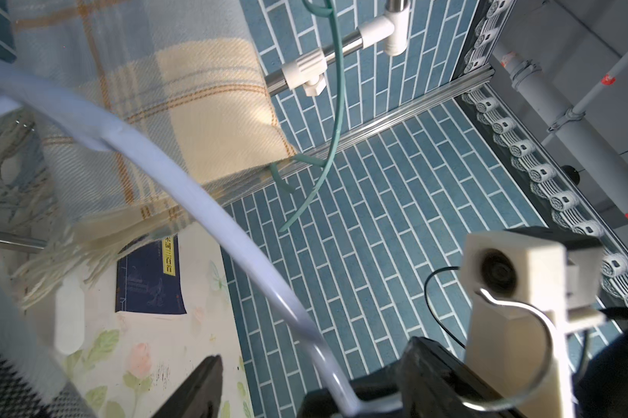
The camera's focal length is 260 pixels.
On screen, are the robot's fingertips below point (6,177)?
Yes.

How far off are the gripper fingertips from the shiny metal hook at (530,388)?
9.4 cm, roughly.

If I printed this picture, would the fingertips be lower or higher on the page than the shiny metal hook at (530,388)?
In the picture, the fingertips appear higher than the shiny metal hook at (530,388).

